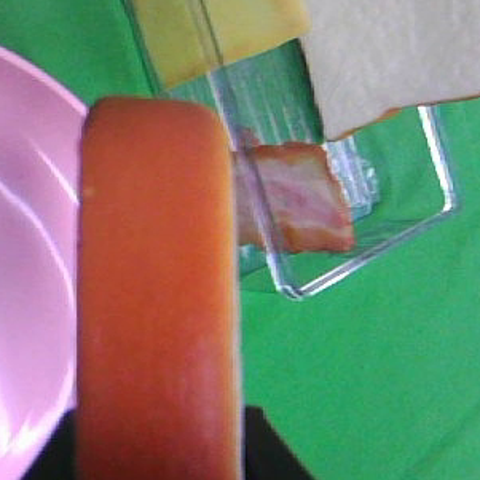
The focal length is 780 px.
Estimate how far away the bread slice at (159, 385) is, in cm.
8.6
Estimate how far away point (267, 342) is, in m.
0.37
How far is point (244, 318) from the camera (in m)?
0.37
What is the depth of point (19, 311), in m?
0.29
